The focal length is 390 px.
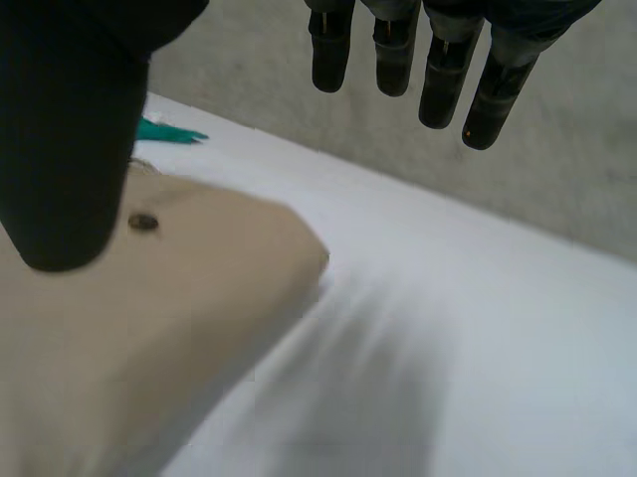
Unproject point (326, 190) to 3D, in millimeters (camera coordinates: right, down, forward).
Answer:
(16, -60, 522)

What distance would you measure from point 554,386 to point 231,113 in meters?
0.680

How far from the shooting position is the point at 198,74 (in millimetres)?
762

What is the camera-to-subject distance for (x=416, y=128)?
24.20 inches

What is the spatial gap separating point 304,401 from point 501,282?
269 mm

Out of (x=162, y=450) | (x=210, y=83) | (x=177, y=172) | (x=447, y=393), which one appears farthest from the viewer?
(x=210, y=83)

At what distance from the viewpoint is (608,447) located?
0.236 m

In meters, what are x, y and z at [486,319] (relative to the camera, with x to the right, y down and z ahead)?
(0.145, 0.071, 0.331)

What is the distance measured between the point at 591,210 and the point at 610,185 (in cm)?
4.0

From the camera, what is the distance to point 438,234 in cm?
47.8

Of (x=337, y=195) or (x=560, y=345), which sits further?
(x=337, y=195)

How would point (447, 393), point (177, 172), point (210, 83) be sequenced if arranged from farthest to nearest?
point (210, 83)
point (177, 172)
point (447, 393)

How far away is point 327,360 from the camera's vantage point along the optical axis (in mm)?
250

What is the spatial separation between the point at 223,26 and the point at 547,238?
2.125 feet

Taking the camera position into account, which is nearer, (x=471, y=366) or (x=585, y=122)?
(x=471, y=366)

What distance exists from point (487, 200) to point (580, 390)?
0.374 meters

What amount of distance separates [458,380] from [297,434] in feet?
0.395

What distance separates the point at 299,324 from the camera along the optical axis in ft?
0.899

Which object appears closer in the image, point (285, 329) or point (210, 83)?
point (285, 329)

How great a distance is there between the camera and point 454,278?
0.382m

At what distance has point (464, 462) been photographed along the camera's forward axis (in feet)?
0.673

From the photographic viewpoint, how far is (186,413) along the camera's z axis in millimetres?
196

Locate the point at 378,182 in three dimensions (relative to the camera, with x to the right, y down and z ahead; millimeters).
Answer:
(99, -83, 614)
